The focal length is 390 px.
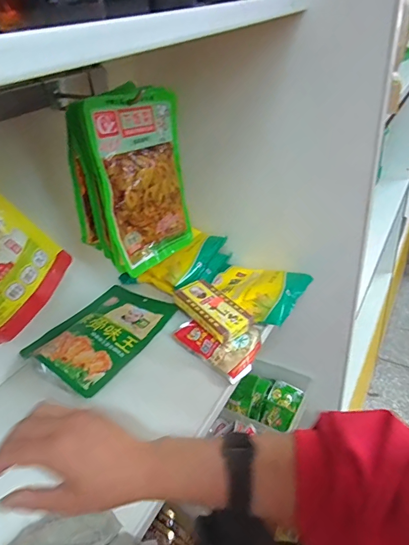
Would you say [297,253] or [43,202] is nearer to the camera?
[43,202]

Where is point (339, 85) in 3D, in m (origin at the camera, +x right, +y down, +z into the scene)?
(0.175, -0.242, 0.497)

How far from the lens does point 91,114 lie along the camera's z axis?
1.284 ft

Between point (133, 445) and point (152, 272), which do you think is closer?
point (133, 445)

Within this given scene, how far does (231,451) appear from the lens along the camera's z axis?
0.33 metres

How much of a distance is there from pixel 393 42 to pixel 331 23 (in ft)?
0.25

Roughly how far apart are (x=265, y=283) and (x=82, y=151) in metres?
0.34

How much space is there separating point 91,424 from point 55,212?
1.229ft

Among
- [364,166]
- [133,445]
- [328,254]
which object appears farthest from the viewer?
[328,254]

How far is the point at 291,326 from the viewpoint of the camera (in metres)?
0.75

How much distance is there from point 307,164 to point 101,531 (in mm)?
536

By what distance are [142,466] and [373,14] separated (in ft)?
1.73

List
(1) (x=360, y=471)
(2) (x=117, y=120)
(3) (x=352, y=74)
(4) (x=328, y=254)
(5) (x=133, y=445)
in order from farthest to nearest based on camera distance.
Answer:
(4) (x=328, y=254)
(3) (x=352, y=74)
(2) (x=117, y=120)
(5) (x=133, y=445)
(1) (x=360, y=471)

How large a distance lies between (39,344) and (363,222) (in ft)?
1.74

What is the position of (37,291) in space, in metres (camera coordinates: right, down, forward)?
(-0.192, 0.022, 0.442)

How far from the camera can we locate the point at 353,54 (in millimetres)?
466

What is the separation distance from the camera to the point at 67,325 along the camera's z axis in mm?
632

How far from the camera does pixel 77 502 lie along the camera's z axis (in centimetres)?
30.8

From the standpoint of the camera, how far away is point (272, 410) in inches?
31.14

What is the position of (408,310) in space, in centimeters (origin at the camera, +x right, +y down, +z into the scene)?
(113.1, 21.1, 213.2)

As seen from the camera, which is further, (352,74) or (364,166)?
(364,166)

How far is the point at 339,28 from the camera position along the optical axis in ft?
1.51

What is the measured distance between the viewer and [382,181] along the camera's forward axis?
1.30 meters
